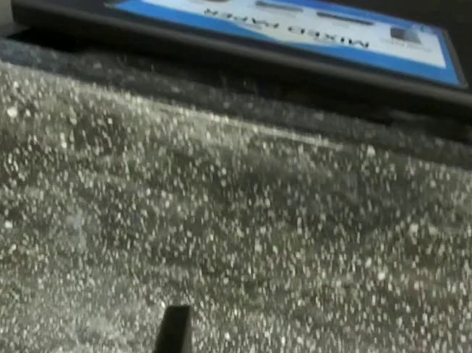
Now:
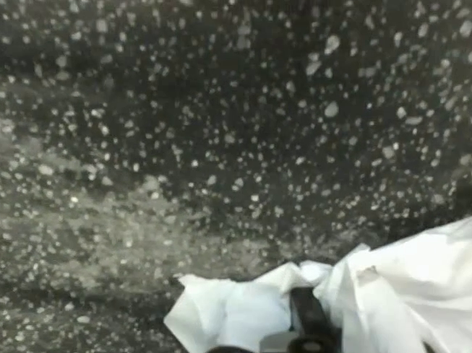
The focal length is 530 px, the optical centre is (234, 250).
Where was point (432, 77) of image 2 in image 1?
out of view
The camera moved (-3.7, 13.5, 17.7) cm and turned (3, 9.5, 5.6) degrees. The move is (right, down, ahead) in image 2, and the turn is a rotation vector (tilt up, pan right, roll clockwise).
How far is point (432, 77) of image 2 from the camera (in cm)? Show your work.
Match in image 1: out of view, so can't triangulate
Estimated depth ≈ 13.9 cm
